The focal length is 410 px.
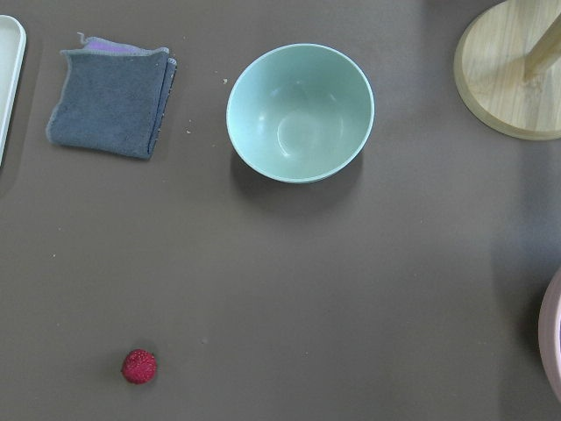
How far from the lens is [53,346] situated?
1.363 feet

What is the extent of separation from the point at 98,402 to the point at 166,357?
8.1 centimetres

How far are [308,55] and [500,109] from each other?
19.0 cm

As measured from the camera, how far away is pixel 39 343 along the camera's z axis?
1.373ft

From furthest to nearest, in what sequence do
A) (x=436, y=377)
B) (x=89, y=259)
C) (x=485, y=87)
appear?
(x=89, y=259)
(x=485, y=87)
(x=436, y=377)

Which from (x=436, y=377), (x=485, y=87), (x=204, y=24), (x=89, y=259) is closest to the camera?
(x=436, y=377)

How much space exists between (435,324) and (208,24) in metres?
0.398

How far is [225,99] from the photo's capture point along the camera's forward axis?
0.441 meters

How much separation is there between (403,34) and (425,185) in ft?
0.540

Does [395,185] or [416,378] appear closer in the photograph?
[416,378]

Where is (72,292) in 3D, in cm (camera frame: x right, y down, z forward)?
(-21.9, 8.7, 42.4)

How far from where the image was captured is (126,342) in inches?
15.97

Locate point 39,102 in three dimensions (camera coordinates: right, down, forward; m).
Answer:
(-0.285, -0.126, 0.475)

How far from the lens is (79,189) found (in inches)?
17.54

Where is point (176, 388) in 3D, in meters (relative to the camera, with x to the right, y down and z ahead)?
(-0.101, 0.172, 0.390)

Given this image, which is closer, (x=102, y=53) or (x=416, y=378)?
(x=416, y=378)

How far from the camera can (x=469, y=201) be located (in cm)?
38.5

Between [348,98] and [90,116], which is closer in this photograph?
[348,98]

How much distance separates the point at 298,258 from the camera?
1.304 ft

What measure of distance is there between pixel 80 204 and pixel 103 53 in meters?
0.176

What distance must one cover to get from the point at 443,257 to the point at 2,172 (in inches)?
19.17

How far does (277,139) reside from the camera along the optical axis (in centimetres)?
41.2

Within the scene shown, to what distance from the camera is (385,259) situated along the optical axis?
1.266 ft
